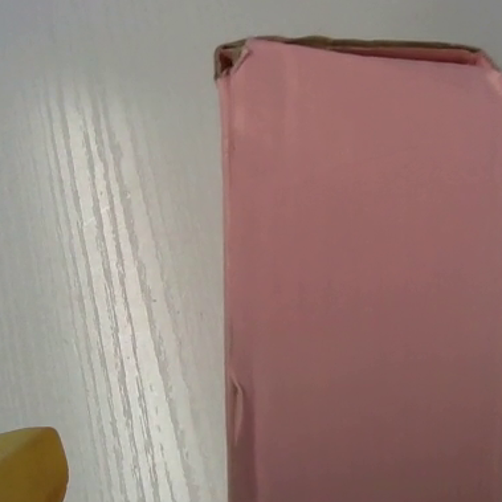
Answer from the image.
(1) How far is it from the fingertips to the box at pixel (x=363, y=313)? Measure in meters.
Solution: About 0.032 meters straight-line.
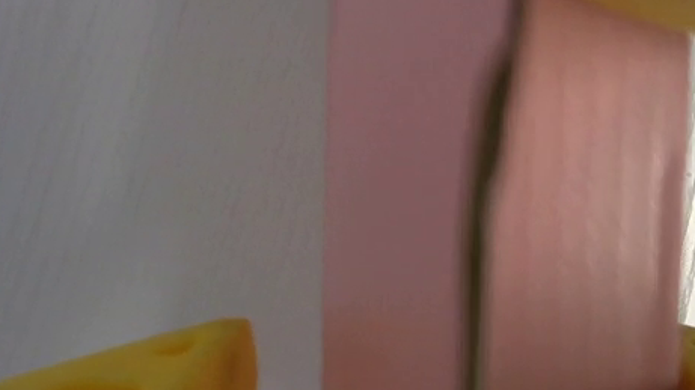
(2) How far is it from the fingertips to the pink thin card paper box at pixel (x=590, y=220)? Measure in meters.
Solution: About 0.036 meters straight-line.
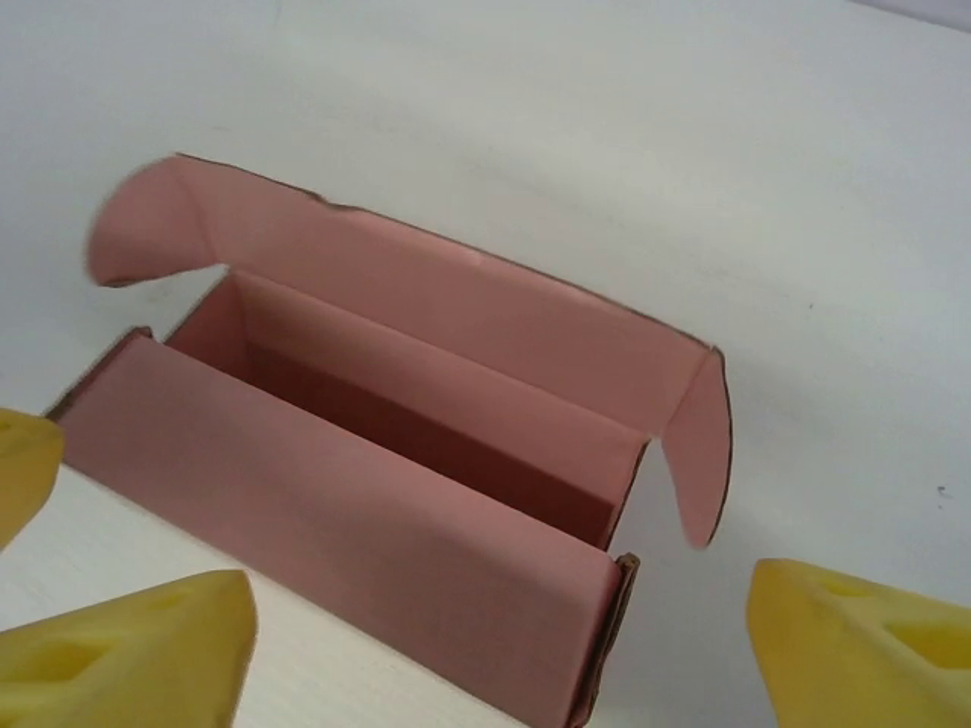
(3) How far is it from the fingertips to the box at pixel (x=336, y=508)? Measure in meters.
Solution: About 0.058 meters straight-line.
